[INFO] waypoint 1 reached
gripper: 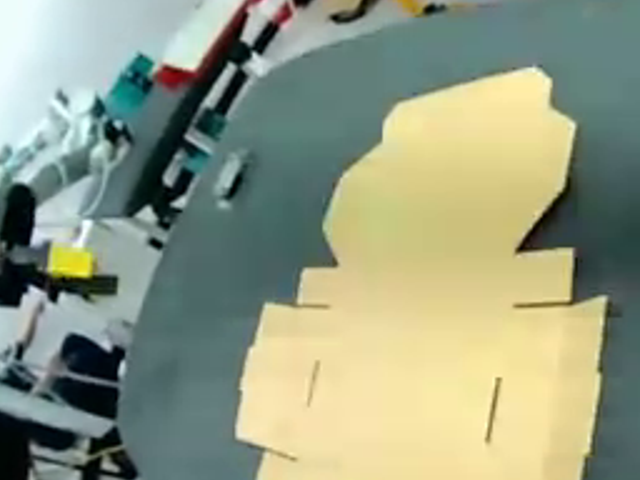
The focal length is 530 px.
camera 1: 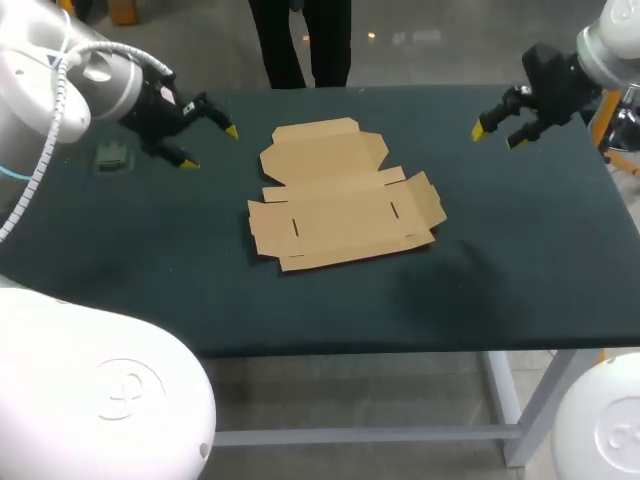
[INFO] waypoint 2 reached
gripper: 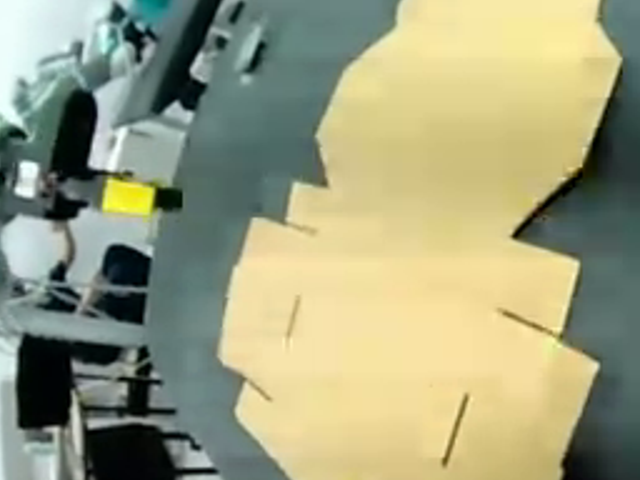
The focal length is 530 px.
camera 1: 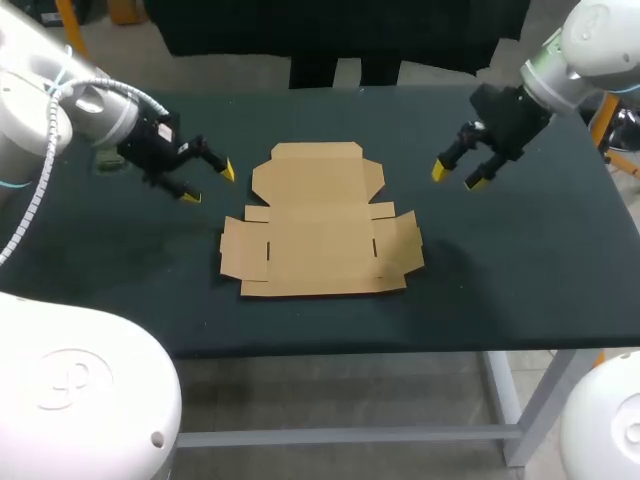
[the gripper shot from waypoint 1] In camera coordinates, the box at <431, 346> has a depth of 14.5 inches.
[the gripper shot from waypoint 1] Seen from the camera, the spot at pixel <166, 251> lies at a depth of 37.1 inches.
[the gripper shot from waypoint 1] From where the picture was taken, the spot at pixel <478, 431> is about 12.1 inches away.
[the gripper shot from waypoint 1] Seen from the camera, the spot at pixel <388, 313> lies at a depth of 16.4 inches.
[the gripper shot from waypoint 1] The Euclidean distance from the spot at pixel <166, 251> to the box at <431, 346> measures 26.9 inches.
